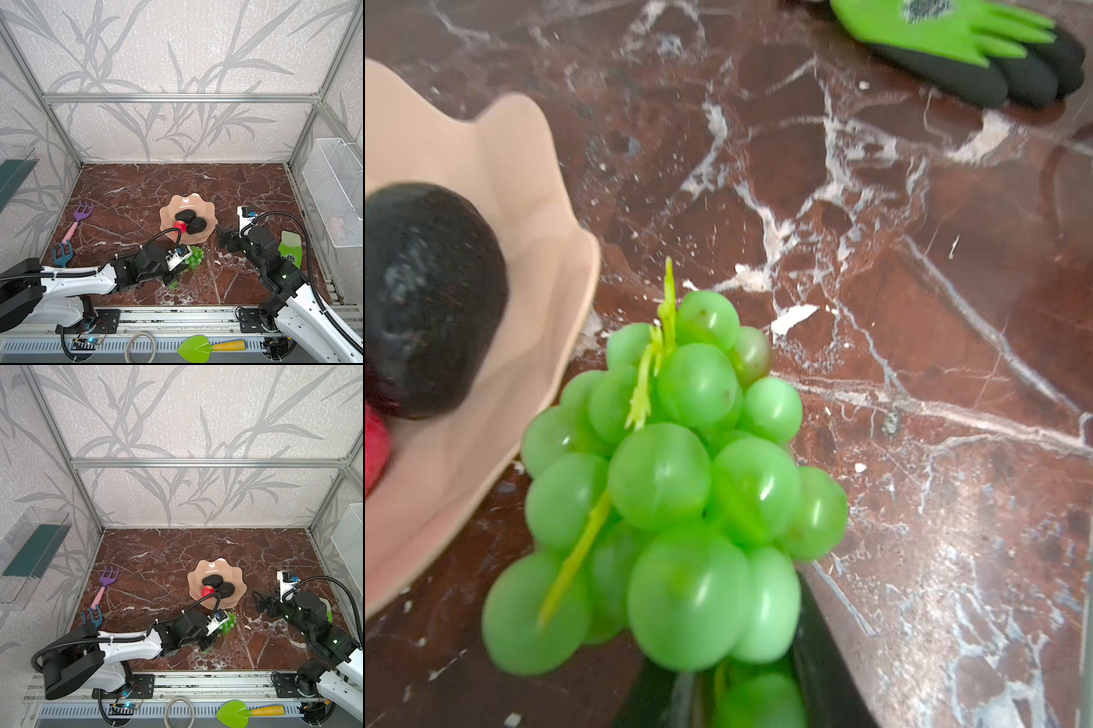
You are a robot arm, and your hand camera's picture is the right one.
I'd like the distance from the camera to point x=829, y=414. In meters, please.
I'd say 0.190 meters.
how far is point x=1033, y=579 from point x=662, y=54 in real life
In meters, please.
roughly 0.392 meters
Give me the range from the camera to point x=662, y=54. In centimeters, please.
It's roughly 32.5 centimeters from the lens.
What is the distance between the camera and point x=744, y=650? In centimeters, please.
The camera is 6.8 centimeters from point x=744, y=650.
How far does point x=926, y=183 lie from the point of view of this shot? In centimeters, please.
Maybe 25.3 centimeters.
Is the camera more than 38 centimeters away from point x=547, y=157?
No.
